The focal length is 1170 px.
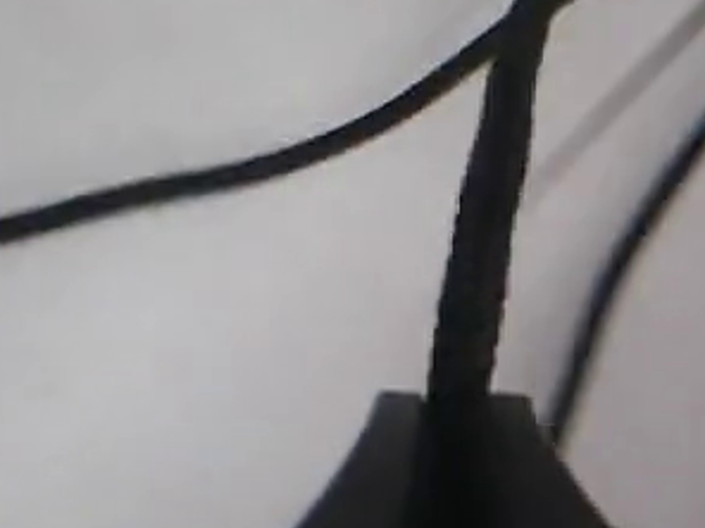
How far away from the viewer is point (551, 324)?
0.324 meters

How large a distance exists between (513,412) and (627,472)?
222mm

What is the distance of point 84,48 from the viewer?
0.322 meters

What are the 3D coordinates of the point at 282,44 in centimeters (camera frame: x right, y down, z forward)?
(-2.0, -6.1, 32.5)

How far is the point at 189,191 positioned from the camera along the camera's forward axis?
320 millimetres

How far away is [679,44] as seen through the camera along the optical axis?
332 mm

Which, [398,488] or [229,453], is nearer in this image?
[398,488]

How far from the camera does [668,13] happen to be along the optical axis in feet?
1.092

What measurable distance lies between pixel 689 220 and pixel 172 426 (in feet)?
0.504

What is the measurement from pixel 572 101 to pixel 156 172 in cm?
11.8

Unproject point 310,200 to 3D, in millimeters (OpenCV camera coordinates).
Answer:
(-11, -17, 322)

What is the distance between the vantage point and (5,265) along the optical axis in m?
0.316

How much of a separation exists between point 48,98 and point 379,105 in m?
0.089

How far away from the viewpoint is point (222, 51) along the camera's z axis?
1.063 ft

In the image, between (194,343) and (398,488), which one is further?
(194,343)

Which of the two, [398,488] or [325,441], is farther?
[325,441]

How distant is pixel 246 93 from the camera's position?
324mm

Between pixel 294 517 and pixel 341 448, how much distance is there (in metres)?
0.021

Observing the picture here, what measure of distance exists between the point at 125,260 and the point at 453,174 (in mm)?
92

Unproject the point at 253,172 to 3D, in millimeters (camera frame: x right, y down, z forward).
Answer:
(-27, -25, 321)

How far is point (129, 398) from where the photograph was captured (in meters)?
0.315
